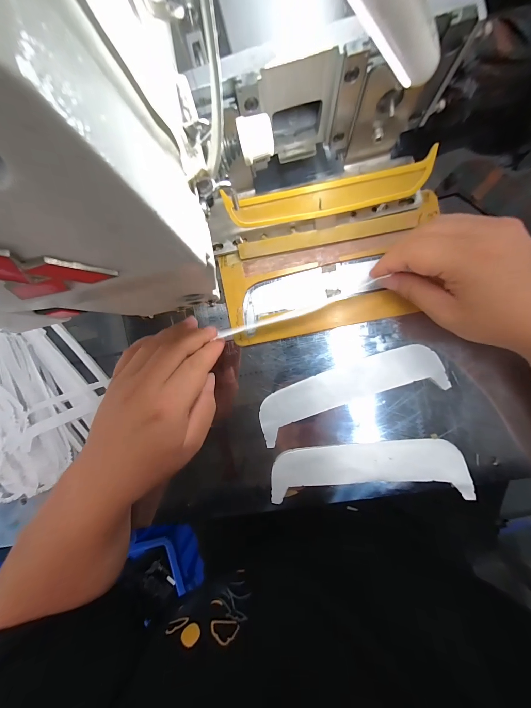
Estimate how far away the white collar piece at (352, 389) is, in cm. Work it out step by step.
Edge pixels: (259, 422), (441, 362)
Real size ≈ 20.2 cm
Apparent size = sqrt((441 - 259)^2 + (422 - 362)^2) = 192 px
Focal length ≈ 260 px
Depth = focal length * real size / apparent size = 260 * 20.2 / 192 = 27.4 cm
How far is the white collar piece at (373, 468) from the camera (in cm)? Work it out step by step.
Edge pixels: (271, 473), (468, 468)
Real size ≈ 20.6 cm
Apparent size = sqrt((468 - 271)^2 + (473 - 468)^2) = 197 px
Depth = focal length * real size / apparent size = 260 * 20.6 / 197 = 27.2 cm
